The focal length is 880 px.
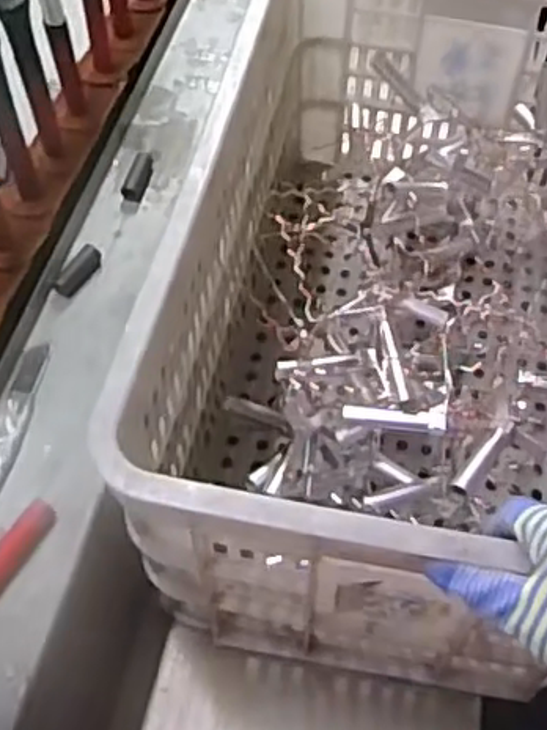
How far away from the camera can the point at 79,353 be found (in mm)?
645

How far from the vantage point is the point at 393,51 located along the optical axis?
83.3 centimetres

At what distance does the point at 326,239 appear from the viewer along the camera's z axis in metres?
0.892

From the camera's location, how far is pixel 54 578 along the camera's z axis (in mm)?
564

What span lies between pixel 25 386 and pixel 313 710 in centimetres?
32.6

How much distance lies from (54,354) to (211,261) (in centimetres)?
12.8

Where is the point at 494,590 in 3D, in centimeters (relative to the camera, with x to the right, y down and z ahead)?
(10.7, 10.8, 43.1)

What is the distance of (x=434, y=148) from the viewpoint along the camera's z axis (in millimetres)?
790

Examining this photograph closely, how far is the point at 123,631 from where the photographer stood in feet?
2.292

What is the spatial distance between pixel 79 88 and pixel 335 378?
0.323 metres

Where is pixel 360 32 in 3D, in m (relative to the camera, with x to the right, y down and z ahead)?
(0.083, -0.320, 0.822)

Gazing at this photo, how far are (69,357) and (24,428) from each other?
0.199 feet

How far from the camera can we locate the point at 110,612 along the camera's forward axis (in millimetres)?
696

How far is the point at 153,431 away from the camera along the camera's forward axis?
1.883ft

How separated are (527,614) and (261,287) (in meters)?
0.485

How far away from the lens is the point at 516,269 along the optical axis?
0.906 m

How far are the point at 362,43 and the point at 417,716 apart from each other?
0.596 meters

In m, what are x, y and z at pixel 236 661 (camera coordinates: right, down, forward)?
(-0.027, 0.228, 0.716)
